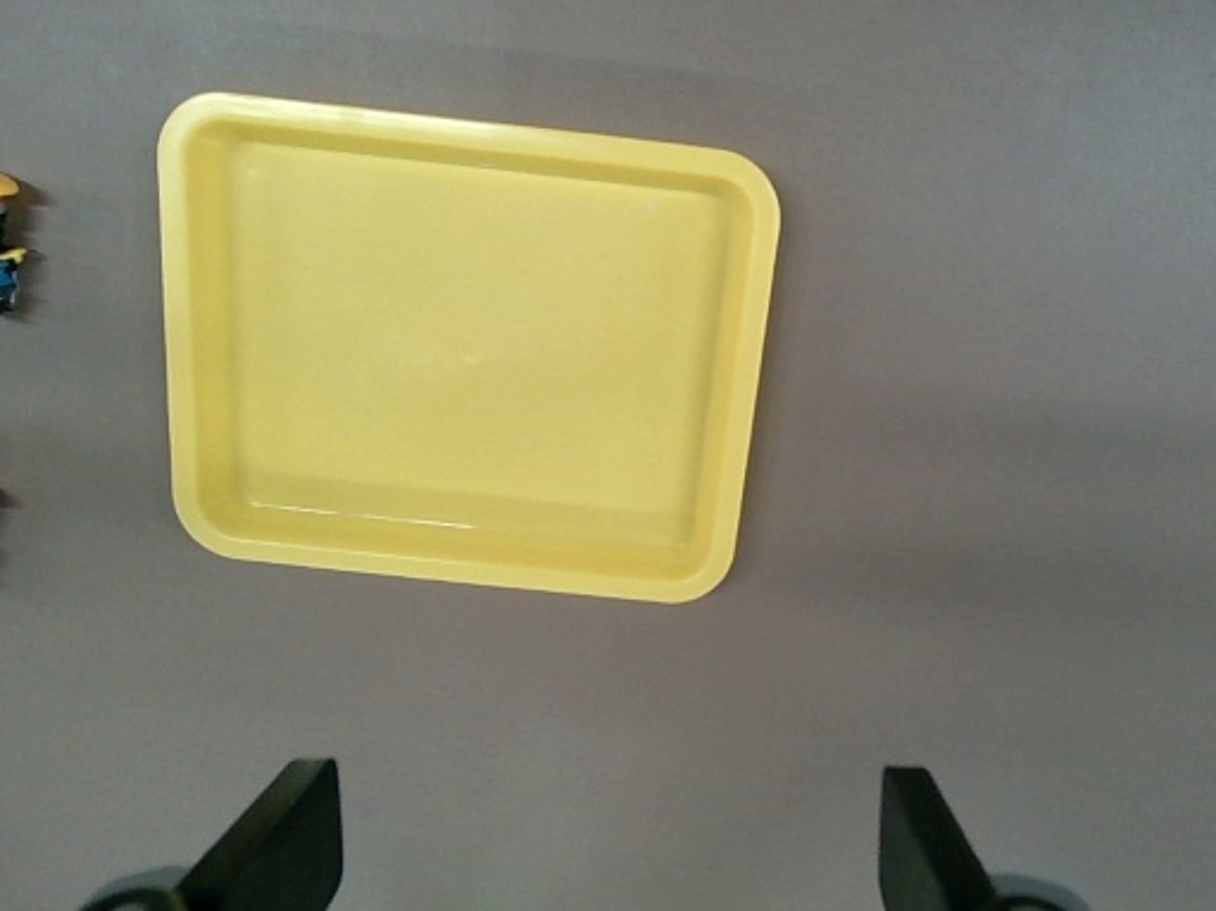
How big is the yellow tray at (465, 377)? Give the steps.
True span: about 33.5 cm
Edge pixels: (165, 319), (761, 385)
Span in pixels = sqrt((761 - 165)^2 + (385 - 319)^2) = 600 px
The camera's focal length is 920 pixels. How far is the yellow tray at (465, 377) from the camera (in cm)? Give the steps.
Distance from the camera = focal length * true span / span in pixels = 920 * 33.5 / 600 = 51.4 cm
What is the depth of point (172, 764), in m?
0.621
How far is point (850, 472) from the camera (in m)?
0.564
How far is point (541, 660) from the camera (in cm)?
59.9
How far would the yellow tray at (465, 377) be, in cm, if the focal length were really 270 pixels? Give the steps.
Distance from the camera = focal length * true span / span in pixels = 270 * 33.5 / 600 = 15.1 cm
